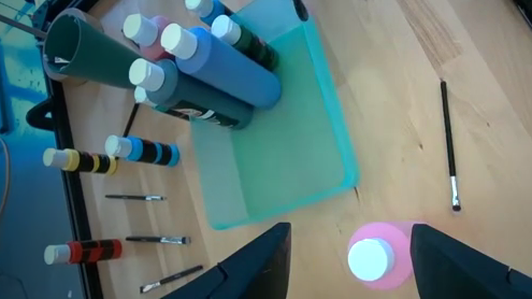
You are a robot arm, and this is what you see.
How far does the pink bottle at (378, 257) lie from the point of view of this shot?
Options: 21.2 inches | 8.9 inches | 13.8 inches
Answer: 8.9 inches
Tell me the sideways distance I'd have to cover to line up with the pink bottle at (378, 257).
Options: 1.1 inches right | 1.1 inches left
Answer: 1.1 inches right
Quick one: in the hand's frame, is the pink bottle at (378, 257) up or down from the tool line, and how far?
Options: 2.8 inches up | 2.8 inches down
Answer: 2.8 inches down
